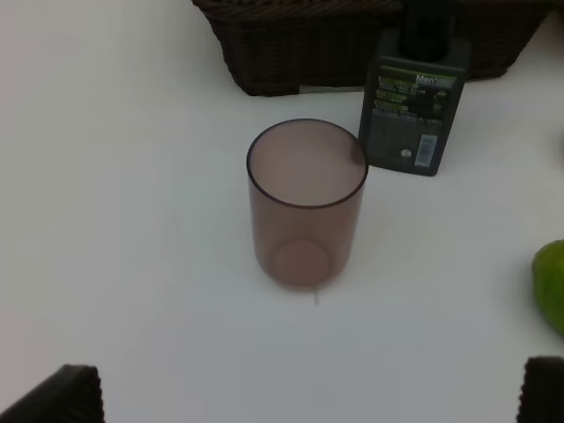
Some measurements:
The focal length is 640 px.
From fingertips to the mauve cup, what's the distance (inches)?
10.8 inches
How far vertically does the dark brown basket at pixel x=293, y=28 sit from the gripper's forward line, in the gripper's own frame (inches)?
up: 1.0 inches
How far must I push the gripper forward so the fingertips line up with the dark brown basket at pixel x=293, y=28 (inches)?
15.0 inches
